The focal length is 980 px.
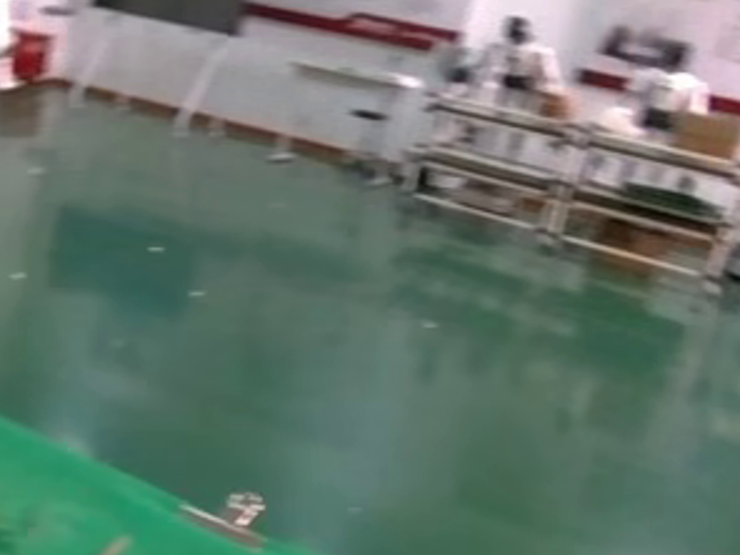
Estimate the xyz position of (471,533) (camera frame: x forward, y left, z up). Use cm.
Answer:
(247.5, -24.4, -63.6)

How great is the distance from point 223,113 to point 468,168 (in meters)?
1.617

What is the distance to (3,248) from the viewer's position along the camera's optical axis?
3503 mm

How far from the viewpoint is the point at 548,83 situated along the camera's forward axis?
18.959 ft

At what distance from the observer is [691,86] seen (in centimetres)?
552.5

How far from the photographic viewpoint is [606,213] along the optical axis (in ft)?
18.232

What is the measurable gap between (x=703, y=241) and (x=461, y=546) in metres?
3.585

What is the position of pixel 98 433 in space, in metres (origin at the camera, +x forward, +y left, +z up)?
(2.400, 0.683, -0.394)

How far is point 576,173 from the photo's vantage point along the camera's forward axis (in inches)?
222.99

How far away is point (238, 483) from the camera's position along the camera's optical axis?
2.370m

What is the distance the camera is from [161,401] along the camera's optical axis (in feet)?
8.855

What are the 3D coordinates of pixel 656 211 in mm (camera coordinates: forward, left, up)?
(5522, -1514, 354)

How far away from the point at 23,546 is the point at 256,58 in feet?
18.850

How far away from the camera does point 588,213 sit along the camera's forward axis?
18.687 ft

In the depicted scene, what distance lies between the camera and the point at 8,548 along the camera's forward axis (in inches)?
26.14
